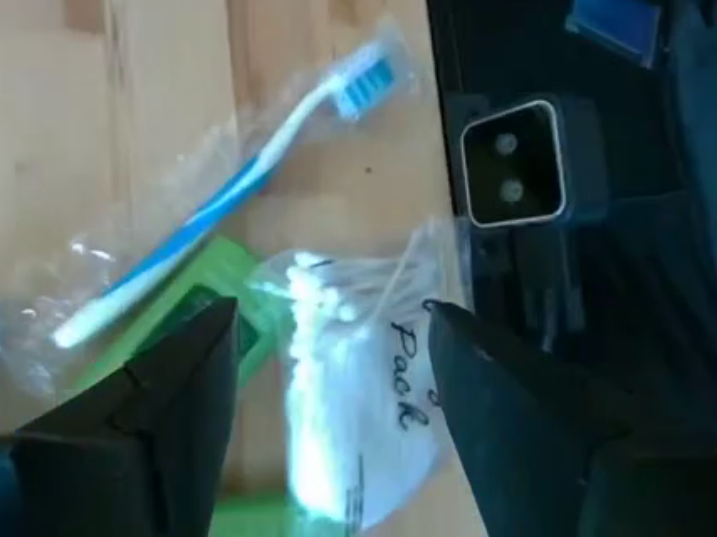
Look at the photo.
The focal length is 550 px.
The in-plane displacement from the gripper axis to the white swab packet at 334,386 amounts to 0.4 centimeters right and 4.1 centimeters down.
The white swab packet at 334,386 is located 5.7 centimeters from the end effector's fingertips.
